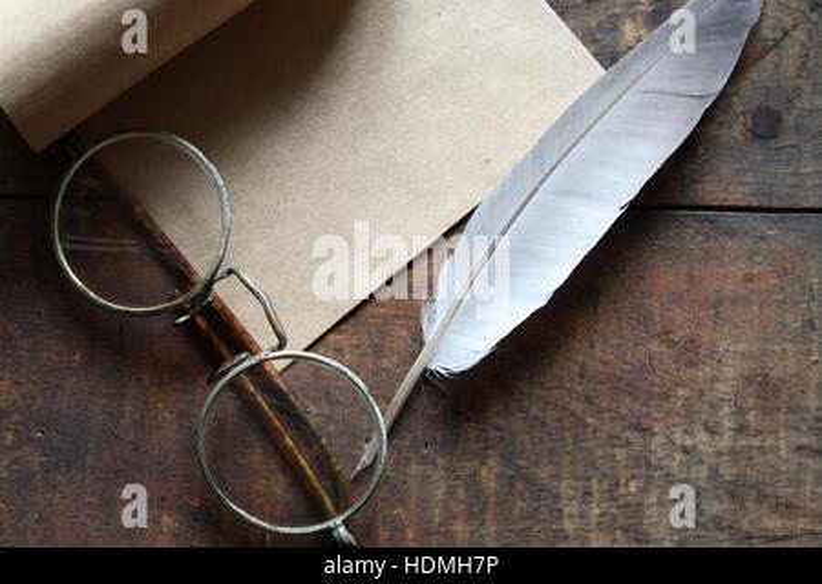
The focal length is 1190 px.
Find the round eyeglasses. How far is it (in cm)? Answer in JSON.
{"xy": [252, 396], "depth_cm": 27.3}
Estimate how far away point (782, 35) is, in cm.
28.7
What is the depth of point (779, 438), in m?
0.281
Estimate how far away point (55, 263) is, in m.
0.279
